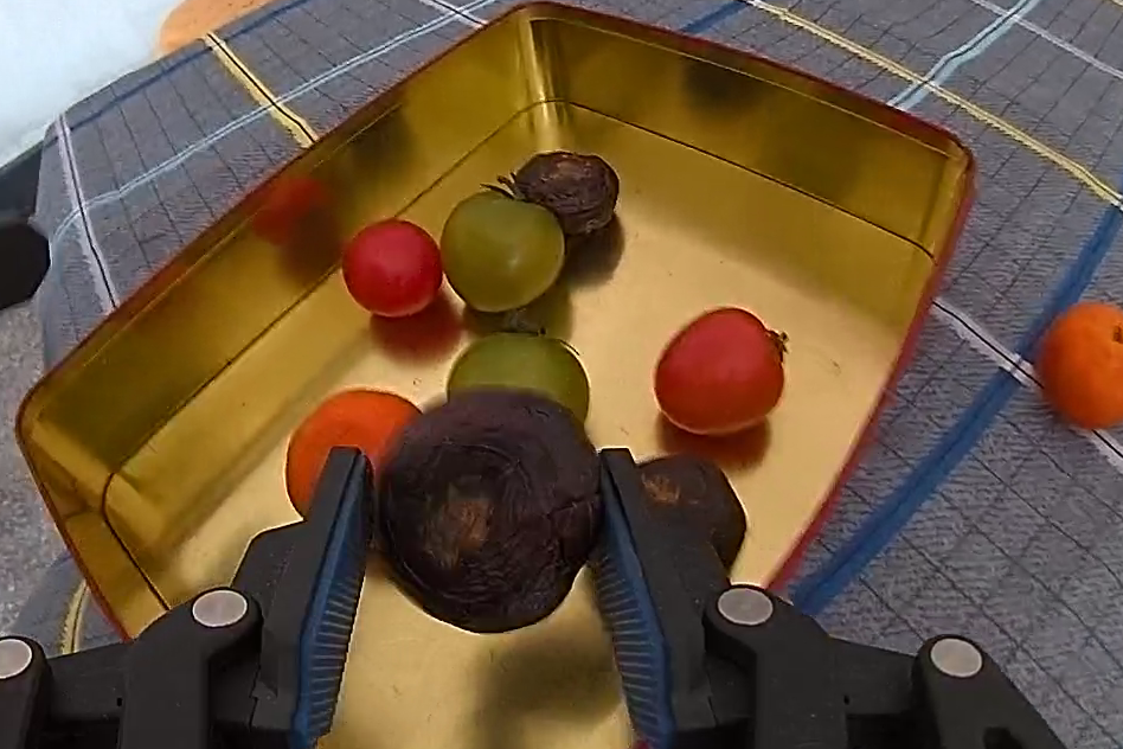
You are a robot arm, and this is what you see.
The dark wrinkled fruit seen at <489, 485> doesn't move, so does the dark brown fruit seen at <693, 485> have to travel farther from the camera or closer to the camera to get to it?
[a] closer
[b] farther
[a]
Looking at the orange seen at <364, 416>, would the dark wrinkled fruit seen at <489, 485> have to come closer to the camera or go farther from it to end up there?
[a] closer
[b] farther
[b]
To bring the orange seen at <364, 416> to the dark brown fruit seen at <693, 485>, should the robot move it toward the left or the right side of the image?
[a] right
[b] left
[a]
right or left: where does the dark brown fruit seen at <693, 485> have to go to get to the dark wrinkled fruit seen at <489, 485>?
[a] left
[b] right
[a]
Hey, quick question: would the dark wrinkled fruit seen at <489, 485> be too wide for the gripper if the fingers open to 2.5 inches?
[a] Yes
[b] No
[b]
